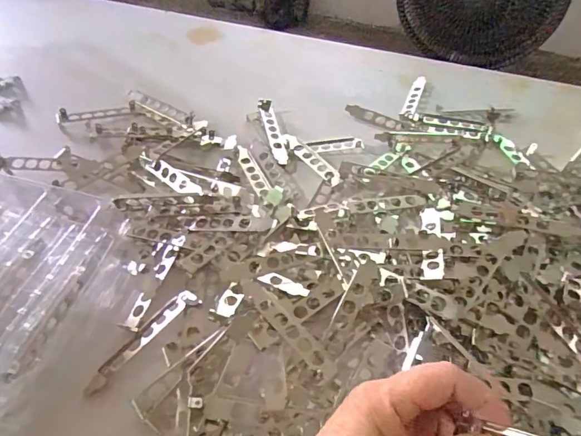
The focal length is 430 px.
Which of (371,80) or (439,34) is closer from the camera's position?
(371,80)

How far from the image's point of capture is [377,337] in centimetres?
40.4

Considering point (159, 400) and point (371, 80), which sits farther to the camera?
point (371, 80)

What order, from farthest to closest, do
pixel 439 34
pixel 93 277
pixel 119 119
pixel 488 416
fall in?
pixel 439 34 > pixel 119 119 > pixel 93 277 > pixel 488 416

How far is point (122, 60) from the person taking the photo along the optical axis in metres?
0.706

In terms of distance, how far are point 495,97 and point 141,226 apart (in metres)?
0.568

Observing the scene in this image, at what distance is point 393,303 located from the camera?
0.416 metres

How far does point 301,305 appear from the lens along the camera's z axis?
0.400 m

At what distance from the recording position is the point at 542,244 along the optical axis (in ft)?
1.496

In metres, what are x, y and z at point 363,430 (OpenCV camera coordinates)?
(0.040, 0.116, 0.236)

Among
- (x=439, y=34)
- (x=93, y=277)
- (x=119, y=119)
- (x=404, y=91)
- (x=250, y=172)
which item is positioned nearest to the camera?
(x=93, y=277)

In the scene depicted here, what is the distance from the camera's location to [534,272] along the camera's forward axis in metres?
0.432

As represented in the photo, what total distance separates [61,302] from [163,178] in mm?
193

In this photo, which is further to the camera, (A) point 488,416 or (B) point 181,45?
(B) point 181,45

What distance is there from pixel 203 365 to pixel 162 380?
3.6 centimetres

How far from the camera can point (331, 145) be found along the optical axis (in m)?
0.584

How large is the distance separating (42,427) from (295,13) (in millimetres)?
2772

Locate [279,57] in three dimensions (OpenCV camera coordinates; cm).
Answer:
(-1.9, -27.8, 74.8)

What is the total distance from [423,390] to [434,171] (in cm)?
35.3

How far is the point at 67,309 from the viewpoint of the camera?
0.369 meters

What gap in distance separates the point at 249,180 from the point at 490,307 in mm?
307

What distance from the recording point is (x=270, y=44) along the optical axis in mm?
766

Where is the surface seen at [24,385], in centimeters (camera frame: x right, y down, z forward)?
(-20.1, 12.7, 32.7)
